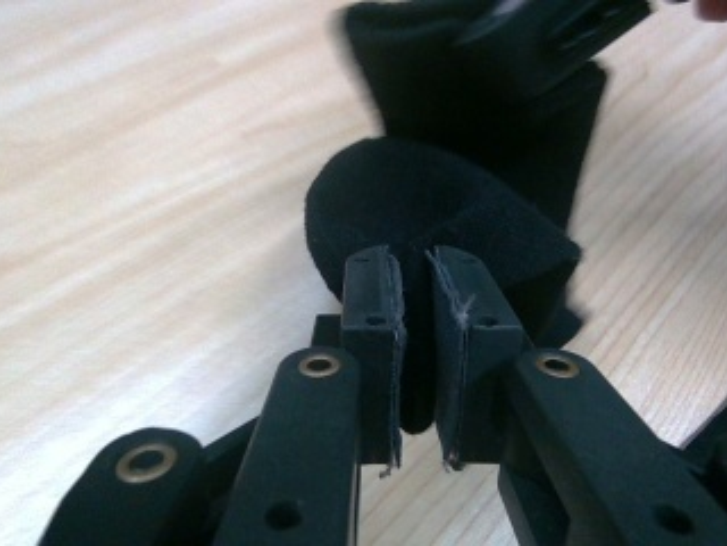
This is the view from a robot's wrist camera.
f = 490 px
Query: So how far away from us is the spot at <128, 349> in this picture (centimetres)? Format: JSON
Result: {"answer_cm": 15.6}
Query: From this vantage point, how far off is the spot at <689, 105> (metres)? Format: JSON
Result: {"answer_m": 0.244}
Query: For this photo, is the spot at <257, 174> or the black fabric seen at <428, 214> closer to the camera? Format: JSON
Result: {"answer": "black fabric seen at <428, 214>"}
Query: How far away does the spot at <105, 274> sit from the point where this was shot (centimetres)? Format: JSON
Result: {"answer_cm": 17.3}
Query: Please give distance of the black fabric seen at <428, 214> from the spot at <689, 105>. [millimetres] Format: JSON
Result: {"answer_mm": 205}
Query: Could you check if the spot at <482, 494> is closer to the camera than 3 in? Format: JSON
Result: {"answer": false}
